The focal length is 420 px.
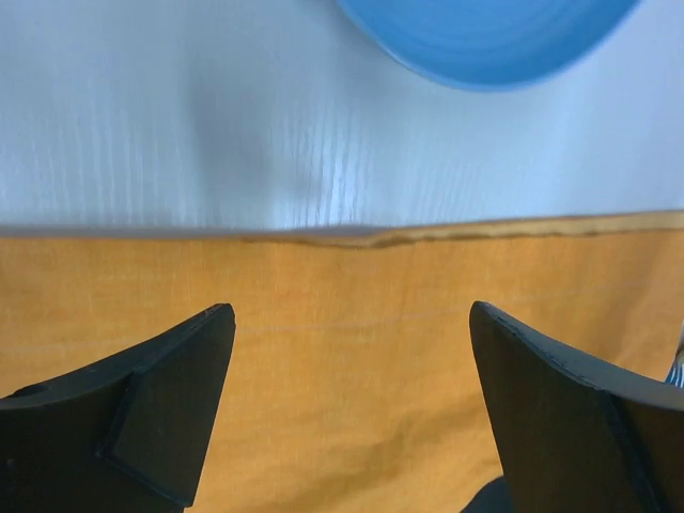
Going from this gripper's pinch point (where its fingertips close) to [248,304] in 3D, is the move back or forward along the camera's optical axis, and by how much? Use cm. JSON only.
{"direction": "forward", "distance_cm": 4.9}

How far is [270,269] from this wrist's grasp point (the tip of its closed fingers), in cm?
6.1

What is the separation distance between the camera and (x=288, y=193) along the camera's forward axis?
0.184 metres

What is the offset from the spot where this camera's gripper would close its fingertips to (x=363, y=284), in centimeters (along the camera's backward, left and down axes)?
(-7.1, -0.8, -0.5)

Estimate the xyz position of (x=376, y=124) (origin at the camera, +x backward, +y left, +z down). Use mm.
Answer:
(-188, -13, -60)

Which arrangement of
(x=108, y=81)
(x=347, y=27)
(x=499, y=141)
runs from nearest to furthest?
(x=108, y=81) → (x=347, y=27) → (x=499, y=141)

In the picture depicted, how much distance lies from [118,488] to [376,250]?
15.5 cm

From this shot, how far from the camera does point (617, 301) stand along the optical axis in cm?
32.4

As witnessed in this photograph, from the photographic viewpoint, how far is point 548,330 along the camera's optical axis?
30.3 centimetres

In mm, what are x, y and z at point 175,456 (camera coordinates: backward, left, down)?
(-101, 42, 49)

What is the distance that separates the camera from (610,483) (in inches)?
2.68

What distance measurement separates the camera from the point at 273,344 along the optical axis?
0.213 meters

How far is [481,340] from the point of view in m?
0.134

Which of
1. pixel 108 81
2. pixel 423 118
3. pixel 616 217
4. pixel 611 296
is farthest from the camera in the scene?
pixel 611 296

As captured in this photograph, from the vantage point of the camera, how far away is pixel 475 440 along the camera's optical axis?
0.322 meters

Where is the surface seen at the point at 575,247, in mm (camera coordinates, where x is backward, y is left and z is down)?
(-277, -152, -7)

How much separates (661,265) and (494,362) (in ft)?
0.961

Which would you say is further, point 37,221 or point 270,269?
point 270,269

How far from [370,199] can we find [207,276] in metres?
0.083

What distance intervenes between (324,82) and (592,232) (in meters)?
0.213

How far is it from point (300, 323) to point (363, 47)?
0.131m

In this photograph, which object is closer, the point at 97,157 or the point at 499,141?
the point at 97,157

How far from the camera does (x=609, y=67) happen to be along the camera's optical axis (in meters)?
0.228

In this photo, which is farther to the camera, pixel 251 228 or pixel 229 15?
pixel 251 228

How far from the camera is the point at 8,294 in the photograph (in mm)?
157

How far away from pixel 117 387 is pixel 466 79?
0.543 feet

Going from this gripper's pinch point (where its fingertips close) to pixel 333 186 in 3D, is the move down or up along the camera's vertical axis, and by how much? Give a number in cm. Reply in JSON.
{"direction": "up", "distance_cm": 5.1}
